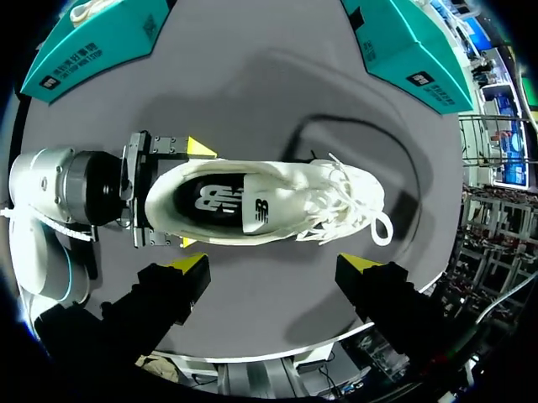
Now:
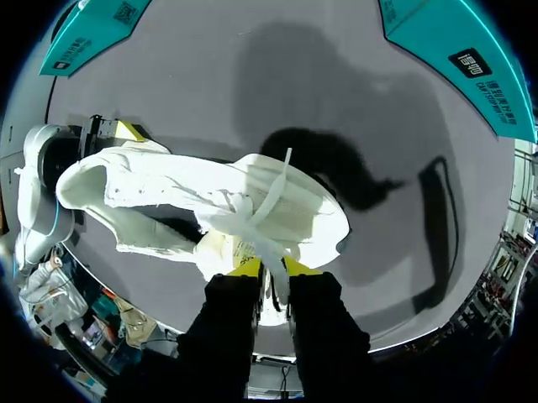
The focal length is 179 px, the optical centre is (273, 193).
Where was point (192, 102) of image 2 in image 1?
[257, 123]
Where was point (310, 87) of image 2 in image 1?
[336, 113]
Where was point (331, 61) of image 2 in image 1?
[343, 94]
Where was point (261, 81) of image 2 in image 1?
[308, 109]
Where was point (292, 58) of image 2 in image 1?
[322, 93]
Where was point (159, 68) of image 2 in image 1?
[209, 90]
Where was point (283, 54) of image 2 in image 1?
[316, 89]
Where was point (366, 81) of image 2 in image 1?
[362, 105]
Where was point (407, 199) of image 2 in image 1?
[396, 172]
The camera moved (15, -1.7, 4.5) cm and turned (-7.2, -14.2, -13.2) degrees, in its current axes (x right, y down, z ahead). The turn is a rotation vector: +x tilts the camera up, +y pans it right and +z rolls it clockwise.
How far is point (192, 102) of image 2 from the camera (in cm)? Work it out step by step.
In image 1: (257, 123)
Lens distortion: too large to triangulate
Depth by eye ~ 16.6 cm
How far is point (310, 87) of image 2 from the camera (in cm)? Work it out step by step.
In image 1: (336, 113)
Lens distortion: too large to triangulate
Depth by eye ~ 15.5 cm
